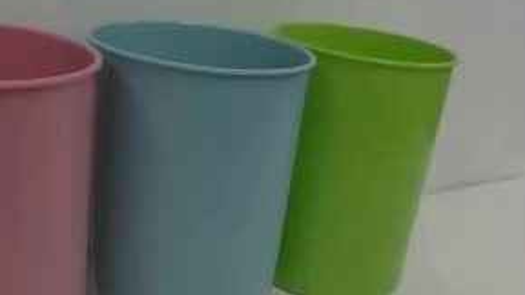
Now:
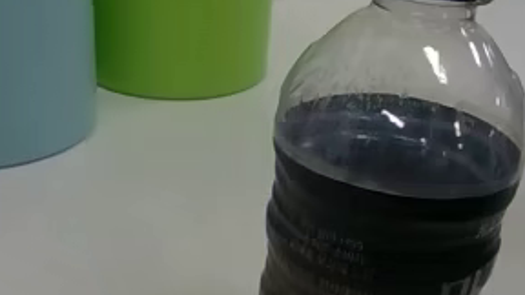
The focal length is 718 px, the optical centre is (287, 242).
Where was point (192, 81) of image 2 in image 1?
[345, 288]
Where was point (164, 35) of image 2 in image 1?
[330, 254]
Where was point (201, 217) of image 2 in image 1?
out of view
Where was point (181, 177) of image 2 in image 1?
out of view
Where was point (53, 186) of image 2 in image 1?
out of view
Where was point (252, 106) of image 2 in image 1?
out of view
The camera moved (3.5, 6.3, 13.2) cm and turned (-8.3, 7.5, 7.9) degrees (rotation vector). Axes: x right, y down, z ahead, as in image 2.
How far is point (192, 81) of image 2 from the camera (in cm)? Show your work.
Same point in image 1: (345, 288)
Lens distortion: small
Without the rotation = (345, 288) rotated by (8.3, -7.5, -7.9) degrees = (250, 182)
Parallax in y = 182 − 81 = 101 px
Pixels from centre = 182 − 242 = -60 px
Depth = (focal length × move down − pixels from centre × move ahead) ÷ parallax = (718 × 6.3 − (-60) × 13.2) ÷ 101 = (4523.4 − (-792)) ÷ 101 = 5315.4 ÷ 101 = 52.6 cm
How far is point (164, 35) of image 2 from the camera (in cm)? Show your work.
Same point in image 1: (330, 254)
Lens distortion: small
Without the rotation = (330, 254) rotated by (8.3, -7.5, -7.9) degrees = (230, 150)
Parallax in y = 150 − 35 = 115 px
Pixels from centre = 150 − 242 = -92 px
Depth = (focal length × move down − pixels from centre × move ahead) ÷ parallax = (718 × 6.3 − (-92) × 13.2) ÷ 115 = (4523.4 − (-1214.4)) ÷ 115 = 5737.8 ÷ 115 = 49.9 cm
